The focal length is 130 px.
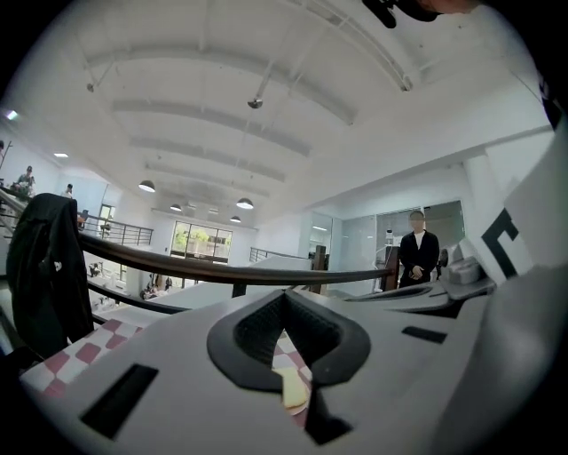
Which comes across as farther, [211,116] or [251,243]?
[251,243]

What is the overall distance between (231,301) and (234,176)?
4950 millimetres

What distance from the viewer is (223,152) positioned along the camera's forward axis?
3.433 meters

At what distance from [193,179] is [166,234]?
320.3cm

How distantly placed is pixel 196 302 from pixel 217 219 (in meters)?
5.065

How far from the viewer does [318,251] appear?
95.17 inches

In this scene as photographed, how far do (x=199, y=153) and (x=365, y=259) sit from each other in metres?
5.699

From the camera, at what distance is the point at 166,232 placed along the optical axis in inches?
207.40

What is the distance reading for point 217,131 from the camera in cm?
269.2

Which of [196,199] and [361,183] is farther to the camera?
[196,199]

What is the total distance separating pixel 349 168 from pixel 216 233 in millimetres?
5939

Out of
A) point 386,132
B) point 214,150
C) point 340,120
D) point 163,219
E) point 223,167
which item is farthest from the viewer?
point 163,219

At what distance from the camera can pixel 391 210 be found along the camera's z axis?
10.001ft

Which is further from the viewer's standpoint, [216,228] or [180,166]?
[216,228]

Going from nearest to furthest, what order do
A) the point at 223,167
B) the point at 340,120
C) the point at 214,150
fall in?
the point at 340,120, the point at 214,150, the point at 223,167

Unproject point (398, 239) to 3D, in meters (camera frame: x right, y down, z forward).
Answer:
(2.916, 0.351, 2.753)

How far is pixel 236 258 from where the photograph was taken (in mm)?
5945

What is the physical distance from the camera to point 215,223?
5959 millimetres

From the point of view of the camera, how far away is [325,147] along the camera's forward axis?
9.018 feet

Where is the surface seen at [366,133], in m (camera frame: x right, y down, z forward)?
(1.367, -1.501, 1.722)

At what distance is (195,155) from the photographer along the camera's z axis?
330.0 cm

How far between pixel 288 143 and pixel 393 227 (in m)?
3.434

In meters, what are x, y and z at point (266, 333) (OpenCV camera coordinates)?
(-0.011, 0.073, 0.076)
